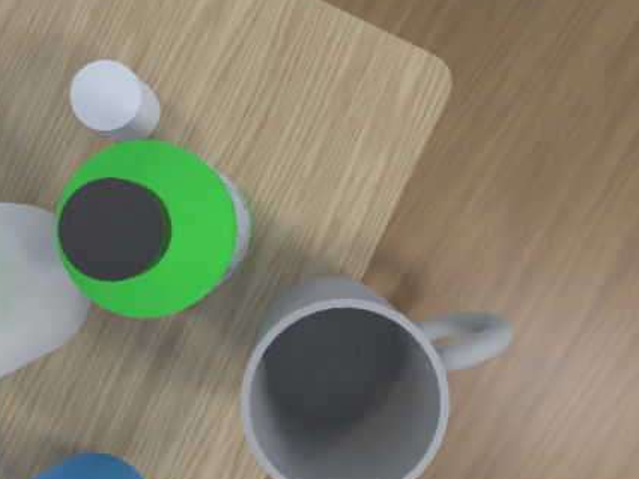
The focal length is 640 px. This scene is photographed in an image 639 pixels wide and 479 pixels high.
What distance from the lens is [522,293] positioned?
323 millimetres

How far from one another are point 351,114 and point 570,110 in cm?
10.9

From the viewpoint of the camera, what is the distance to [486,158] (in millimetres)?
321

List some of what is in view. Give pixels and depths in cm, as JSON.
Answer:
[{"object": "bottle", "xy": [142, 228], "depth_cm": 18.3}, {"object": "cylinder", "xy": [115, 101], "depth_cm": 27.5}]

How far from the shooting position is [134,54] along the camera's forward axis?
31.3cm

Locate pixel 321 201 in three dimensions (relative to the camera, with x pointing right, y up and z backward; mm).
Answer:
(1, 19, -318)

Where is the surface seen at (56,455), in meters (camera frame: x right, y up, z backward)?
(-0.130, -0.107, -0.316)

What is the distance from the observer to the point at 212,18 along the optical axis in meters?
0.31

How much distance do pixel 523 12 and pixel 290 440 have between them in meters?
0.23

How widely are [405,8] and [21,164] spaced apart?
0.670 feet

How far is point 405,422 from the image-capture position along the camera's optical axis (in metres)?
0.26

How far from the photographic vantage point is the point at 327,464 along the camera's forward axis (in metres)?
0.25

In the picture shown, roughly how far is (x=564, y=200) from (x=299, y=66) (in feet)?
0.48

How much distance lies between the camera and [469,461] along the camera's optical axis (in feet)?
1.06

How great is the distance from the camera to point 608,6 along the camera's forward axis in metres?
0.32
